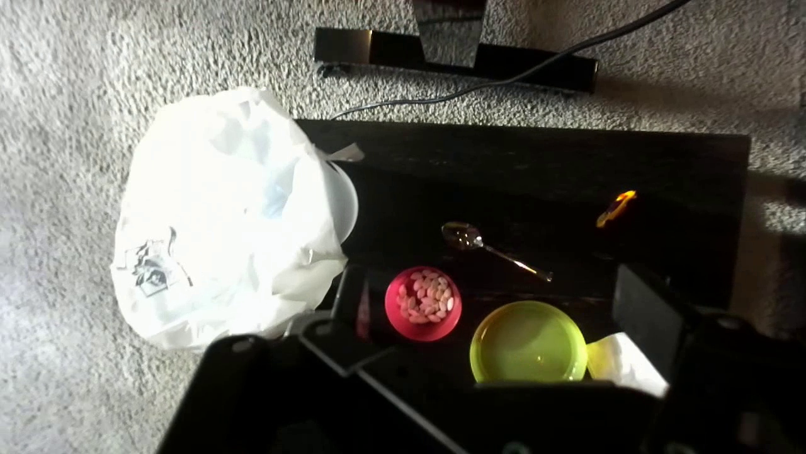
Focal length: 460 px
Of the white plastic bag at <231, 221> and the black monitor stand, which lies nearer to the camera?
The white plastic bag

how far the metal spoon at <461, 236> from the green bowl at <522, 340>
8.0 inches

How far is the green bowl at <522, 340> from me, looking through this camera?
30.4 inches

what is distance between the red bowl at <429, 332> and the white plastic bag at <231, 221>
15.5 inches

